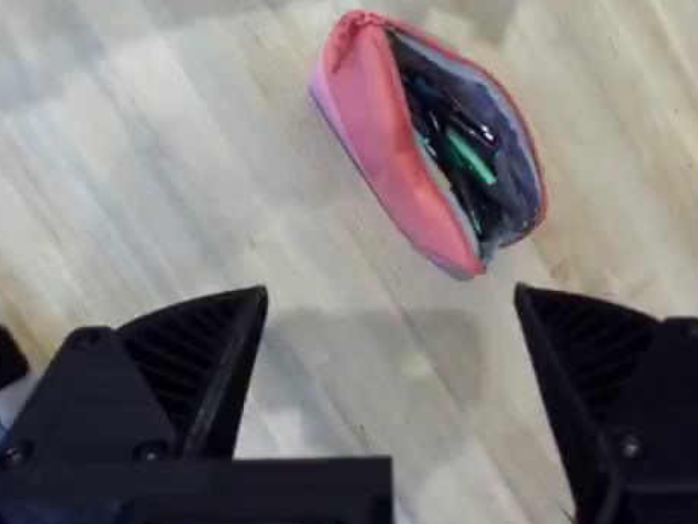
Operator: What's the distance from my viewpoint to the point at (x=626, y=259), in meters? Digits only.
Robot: 0.502
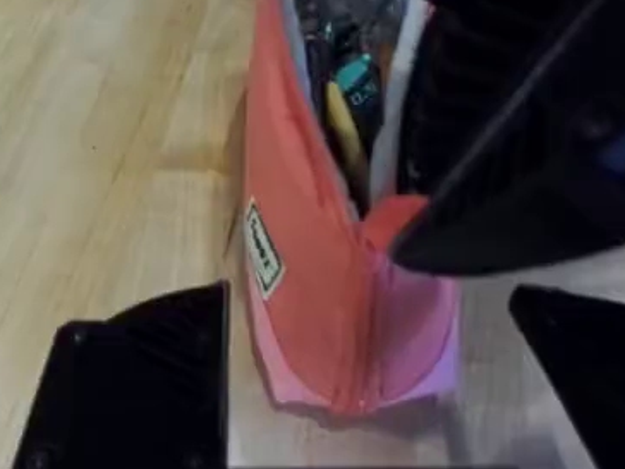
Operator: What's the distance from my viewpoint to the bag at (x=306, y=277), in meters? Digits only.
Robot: 0.219
